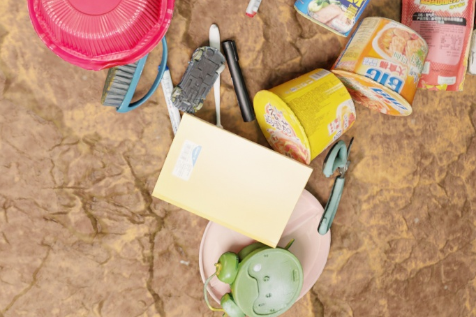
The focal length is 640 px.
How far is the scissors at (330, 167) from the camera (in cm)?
102.5
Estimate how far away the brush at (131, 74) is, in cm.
90.5
